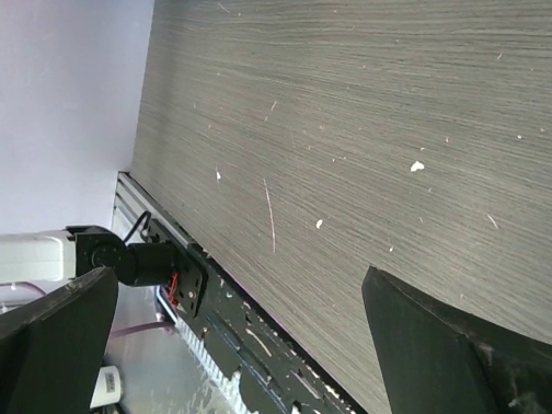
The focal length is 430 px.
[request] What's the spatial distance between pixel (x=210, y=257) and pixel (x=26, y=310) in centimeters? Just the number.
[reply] 46.0
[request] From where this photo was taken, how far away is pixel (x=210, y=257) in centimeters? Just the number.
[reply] 55.5
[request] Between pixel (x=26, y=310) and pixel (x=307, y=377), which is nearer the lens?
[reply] pixel (x=26, y=310)
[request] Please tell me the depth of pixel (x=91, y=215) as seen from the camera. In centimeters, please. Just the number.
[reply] 84.9
